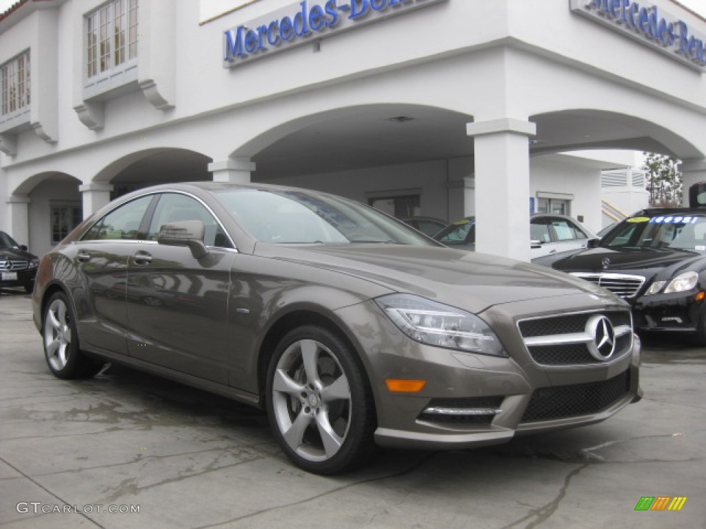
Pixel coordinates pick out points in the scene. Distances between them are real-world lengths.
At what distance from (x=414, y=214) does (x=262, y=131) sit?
26.2ft

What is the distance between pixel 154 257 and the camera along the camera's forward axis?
4.58 meters

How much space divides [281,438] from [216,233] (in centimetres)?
134

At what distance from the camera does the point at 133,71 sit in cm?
1441

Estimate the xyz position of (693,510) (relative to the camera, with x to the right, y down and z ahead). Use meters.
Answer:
(1.47, 1.06, 3.08)

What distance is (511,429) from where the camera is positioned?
10.2 feet

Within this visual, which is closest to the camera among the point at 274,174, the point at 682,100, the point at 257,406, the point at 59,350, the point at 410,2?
the point at 257,406

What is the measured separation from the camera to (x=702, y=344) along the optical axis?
289 inches

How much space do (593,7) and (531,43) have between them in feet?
5.51

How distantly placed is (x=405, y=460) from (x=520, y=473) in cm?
59

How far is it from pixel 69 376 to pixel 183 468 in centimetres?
244

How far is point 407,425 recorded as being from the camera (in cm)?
311

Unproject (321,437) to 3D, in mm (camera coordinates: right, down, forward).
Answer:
(-150, 827, 3400)

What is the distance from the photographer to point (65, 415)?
180 inches

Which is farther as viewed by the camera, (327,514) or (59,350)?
(59,350)

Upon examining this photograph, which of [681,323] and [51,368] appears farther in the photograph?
[681,323]

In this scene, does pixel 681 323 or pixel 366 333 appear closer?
pixel 366 333

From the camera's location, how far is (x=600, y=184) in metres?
24.1

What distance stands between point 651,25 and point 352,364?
1050 centimetres

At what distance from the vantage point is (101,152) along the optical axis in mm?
16797

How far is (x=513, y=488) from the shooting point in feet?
10.9

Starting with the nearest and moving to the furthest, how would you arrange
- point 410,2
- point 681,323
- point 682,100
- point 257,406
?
point 257,406, point 681,323, point 410,2, point 682,100

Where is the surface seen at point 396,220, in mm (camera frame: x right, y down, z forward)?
(315, -320, 5219)
